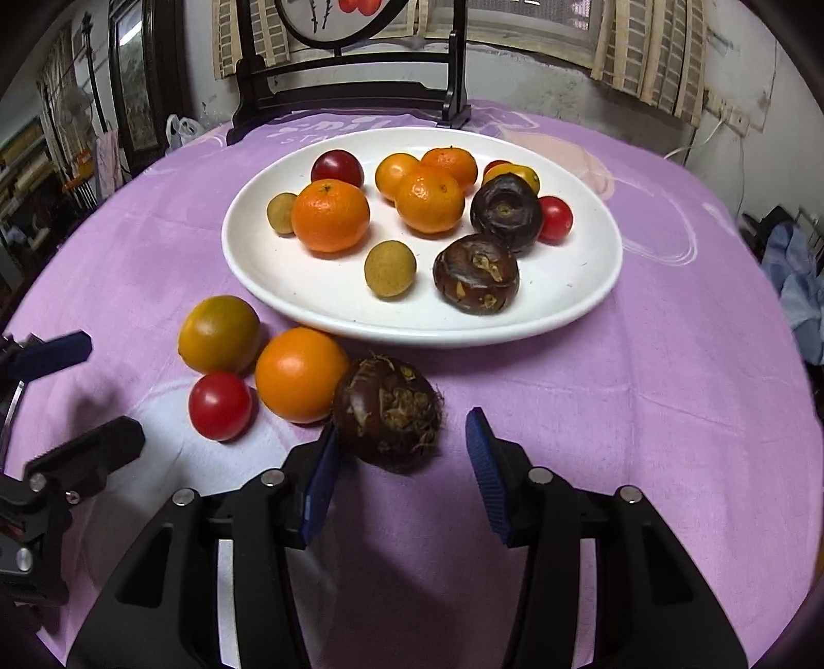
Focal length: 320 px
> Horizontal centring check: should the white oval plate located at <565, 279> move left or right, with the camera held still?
left
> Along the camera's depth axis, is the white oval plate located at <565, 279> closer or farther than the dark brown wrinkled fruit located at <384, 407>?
farther
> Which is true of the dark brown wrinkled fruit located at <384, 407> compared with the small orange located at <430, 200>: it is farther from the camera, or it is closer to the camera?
closer
